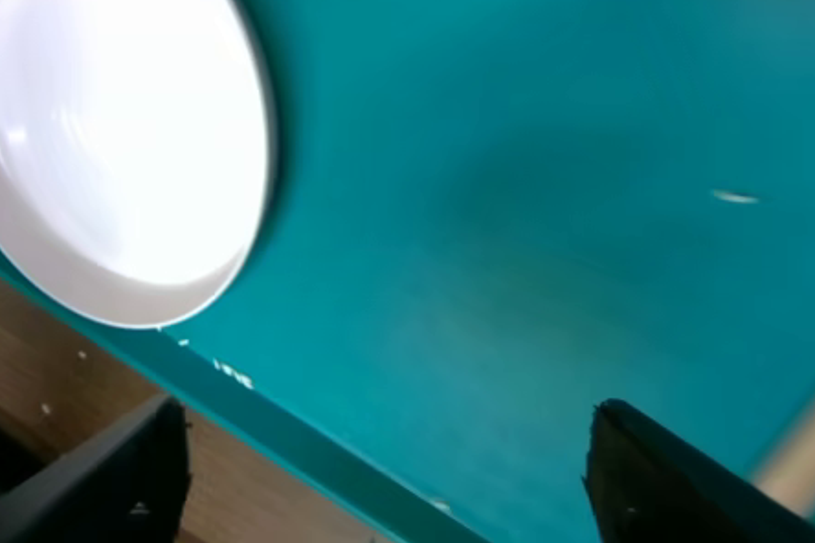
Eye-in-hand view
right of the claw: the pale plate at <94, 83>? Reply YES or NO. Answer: NO.
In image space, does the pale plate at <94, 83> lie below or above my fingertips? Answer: Above.
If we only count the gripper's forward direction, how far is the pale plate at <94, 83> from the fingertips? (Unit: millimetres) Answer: 196 mm.
